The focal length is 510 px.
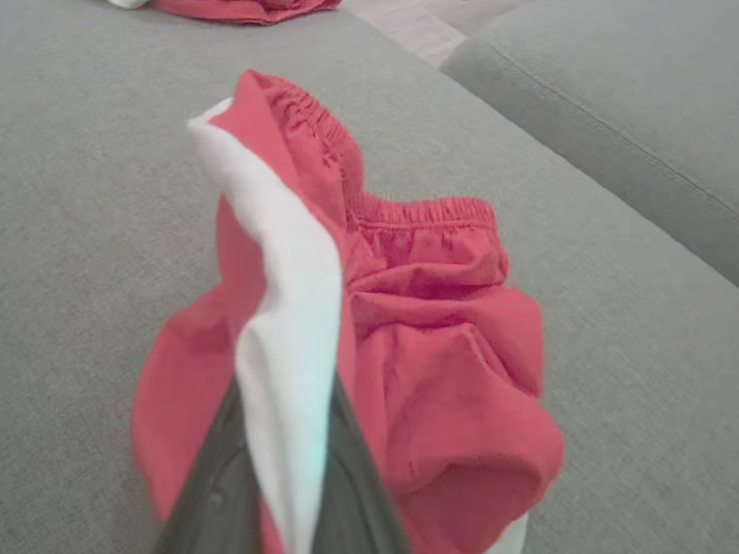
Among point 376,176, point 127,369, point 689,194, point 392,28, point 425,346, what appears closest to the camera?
point 425,346

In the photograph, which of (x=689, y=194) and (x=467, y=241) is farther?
(x=689, y=194)

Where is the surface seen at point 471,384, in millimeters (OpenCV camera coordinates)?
(38, 41, 202)

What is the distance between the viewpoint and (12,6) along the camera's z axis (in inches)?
15.78

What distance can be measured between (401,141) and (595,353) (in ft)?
0.61

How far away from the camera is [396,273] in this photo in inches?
9.28

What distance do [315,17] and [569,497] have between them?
44.0 centimetres

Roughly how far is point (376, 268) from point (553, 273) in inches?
5.37

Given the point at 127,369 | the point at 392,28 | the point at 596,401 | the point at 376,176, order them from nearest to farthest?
the point at 127,369 → the point at 596,401 → the point at 376,176 → the point at 392,28

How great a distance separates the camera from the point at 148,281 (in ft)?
0.86

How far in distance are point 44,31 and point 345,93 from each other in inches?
9.75

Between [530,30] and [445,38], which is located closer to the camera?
[530,30]

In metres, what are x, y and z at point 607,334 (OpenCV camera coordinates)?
(0.133, 0.033, 0.313)

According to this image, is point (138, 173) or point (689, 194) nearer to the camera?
point (138, 173)

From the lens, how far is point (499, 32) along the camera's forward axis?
0.61 m

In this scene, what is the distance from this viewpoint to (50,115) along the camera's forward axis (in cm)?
32.1

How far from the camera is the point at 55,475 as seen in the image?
0.669 ft

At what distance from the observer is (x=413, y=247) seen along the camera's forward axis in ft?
0.83

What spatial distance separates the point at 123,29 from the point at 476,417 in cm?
40.5

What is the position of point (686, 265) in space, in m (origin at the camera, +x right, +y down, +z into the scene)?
(0.217, -0.007, 0.393)

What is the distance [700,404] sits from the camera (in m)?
0.30

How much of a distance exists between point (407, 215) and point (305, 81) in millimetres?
192

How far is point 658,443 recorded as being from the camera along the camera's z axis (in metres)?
0.28
